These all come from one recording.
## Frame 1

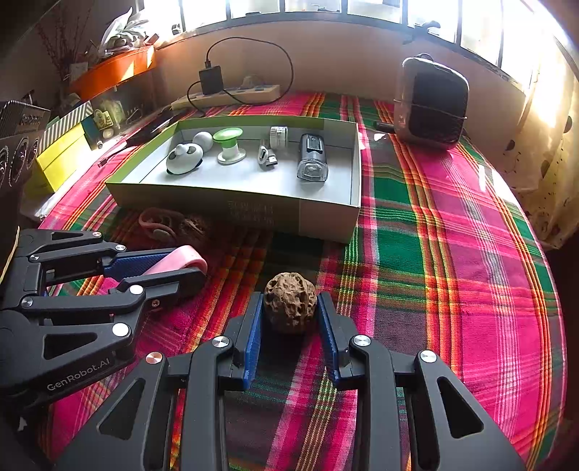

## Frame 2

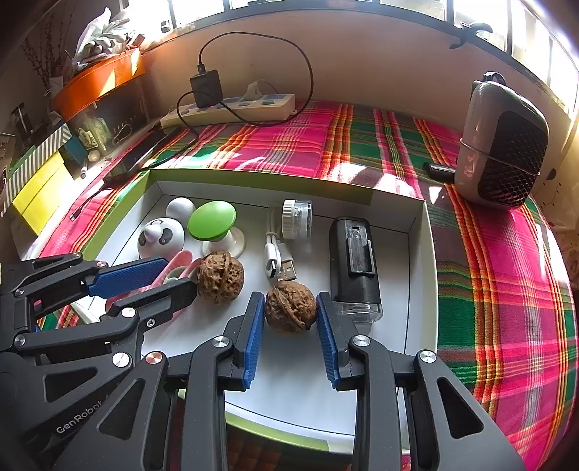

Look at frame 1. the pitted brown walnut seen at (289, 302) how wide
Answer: About 1.1in, judging by the image.
